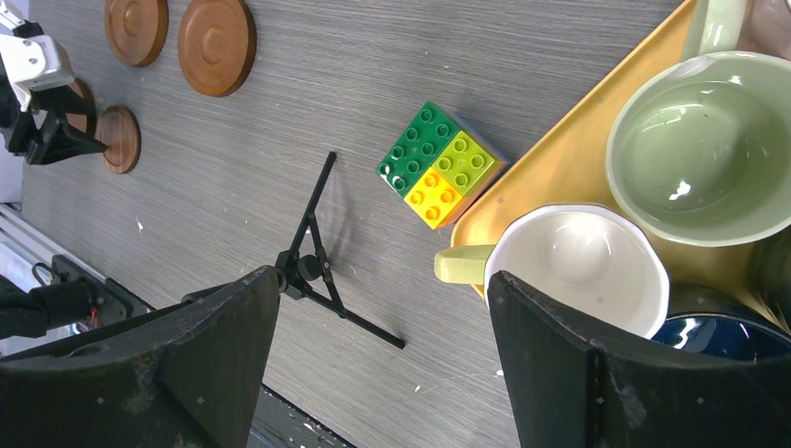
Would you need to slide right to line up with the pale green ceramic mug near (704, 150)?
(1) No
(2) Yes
2
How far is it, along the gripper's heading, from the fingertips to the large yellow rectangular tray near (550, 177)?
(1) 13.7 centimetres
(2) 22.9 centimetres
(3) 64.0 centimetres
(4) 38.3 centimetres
1
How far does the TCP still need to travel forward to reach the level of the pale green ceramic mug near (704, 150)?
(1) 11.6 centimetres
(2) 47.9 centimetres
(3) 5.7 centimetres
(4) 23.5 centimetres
1
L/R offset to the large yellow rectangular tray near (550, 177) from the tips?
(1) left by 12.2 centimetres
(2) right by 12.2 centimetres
2
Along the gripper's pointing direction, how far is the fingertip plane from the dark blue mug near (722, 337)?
2.9 centimetres.
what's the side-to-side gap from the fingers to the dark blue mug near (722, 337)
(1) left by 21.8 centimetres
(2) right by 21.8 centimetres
2
